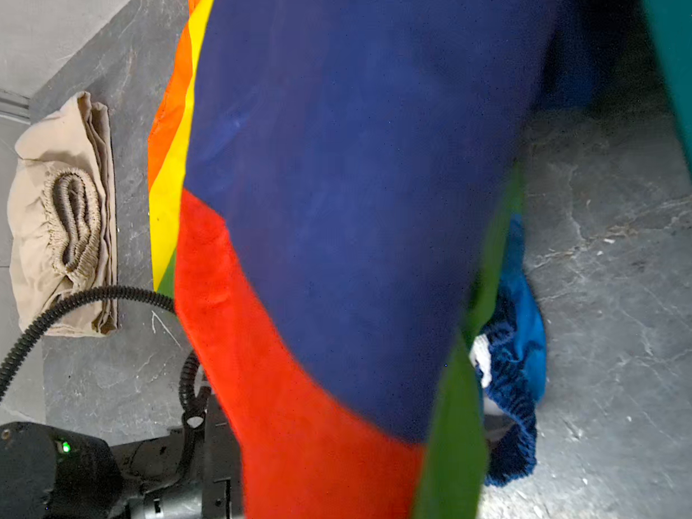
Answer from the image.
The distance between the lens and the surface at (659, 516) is 206 mm.
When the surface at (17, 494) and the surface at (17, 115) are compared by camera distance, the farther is the surface at (17, 115).
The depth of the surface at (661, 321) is 205 mm.
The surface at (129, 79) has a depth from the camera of 465 mm.
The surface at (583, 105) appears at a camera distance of 215 mm.
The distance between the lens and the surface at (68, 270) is 462 mm.
